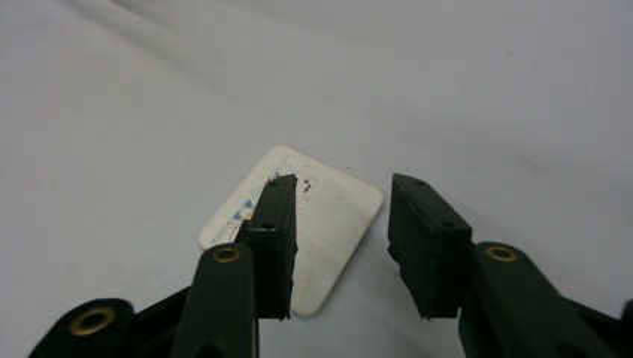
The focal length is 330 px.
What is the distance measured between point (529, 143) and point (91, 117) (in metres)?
0.230

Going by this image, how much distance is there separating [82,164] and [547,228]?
8.46 inches

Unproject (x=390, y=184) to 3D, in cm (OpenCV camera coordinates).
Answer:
(3.3, 0.2, 14.1)

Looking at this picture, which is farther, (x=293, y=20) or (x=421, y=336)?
(x=293, y=20)

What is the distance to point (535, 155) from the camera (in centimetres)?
14.0

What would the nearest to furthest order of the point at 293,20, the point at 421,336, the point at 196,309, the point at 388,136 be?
the point at 196,309, the point at 421,336, the point at 388,136, the point at 293,20

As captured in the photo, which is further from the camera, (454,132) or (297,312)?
(454,132)

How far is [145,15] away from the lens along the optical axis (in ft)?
0.799

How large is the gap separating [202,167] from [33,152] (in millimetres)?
101

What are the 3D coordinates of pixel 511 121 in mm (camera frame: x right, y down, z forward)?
(92, -28, 152)

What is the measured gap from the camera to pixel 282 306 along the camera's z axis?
75 millimetres

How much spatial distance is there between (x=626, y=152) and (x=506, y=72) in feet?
0.210

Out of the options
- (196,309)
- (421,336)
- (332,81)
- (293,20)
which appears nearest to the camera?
(196,309)

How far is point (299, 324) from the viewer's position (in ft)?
0.371

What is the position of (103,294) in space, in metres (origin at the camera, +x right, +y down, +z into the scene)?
(-0.084, 0.046, 0.127)

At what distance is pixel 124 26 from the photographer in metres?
0.239

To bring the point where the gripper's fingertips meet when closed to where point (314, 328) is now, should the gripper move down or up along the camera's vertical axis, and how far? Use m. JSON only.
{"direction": "down", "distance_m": 0.043}

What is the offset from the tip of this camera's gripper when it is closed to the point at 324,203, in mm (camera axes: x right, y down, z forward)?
(-5, 2, 23)

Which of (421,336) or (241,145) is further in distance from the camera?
(241,145)

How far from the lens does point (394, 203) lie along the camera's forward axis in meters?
0.097

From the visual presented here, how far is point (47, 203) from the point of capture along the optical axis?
0.155 meters

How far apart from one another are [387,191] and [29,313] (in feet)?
0.496

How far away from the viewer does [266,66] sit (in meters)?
0.193

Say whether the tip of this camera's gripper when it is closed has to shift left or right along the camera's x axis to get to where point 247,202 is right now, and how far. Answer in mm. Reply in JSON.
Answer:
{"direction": "left", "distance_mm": 38}

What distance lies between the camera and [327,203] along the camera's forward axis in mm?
135

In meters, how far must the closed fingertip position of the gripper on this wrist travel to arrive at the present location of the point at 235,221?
0.049

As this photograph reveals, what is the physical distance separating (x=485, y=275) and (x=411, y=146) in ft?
0.312
